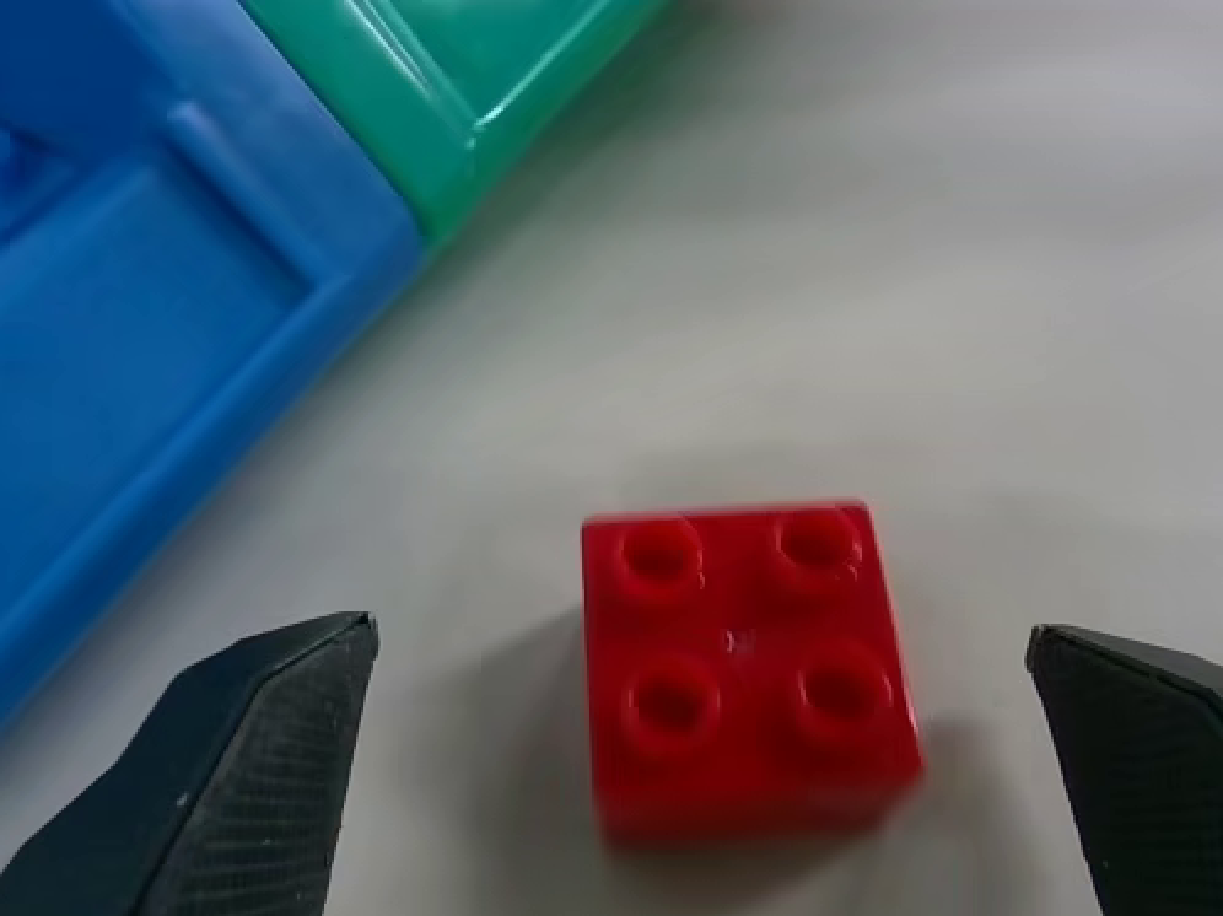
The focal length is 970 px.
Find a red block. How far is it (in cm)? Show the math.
Position in the image: (745, 669)
Endpoints: (739, 509), (761, 835)
Size in the image = √((761 − 739)² + (835 − 509)²) = 327 px
Actual size ≈ 3.6 cm
Depth = focal length × actual size ÷ size in the image = 970 × 3.6 ÷ 327 = 10.7 cm
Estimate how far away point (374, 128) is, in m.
0.116
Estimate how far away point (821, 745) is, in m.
0.095
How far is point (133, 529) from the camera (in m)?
0.100
